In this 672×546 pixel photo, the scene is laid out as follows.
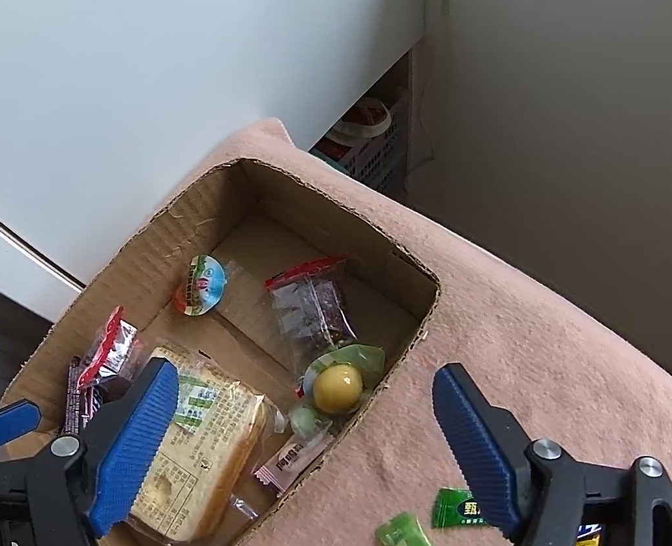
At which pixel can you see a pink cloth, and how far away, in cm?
(528, 370), 23.1 cm

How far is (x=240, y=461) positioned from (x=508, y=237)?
0.859 m

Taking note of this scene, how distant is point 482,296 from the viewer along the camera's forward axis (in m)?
0.254

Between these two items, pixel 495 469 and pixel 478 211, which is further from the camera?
pixel 478 211

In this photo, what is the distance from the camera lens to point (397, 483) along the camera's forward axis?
8.38 inches

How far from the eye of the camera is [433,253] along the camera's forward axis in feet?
0.889

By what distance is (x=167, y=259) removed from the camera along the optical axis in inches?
10.20

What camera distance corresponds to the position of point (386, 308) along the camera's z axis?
10.16 inches

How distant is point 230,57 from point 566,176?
2.009 ft

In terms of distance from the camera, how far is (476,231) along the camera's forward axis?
0.963 metres

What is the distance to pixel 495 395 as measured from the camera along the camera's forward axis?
227 mm

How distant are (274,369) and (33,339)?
1.253 ft

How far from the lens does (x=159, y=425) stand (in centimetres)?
9.5

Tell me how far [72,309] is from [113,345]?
0.049 meters

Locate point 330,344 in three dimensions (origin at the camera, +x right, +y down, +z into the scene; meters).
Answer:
(-0.003, 0.040, 0.222)

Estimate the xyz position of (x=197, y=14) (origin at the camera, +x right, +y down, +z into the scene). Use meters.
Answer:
(-0.106, -0.206, 0.256)

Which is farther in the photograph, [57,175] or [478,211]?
[478,211]
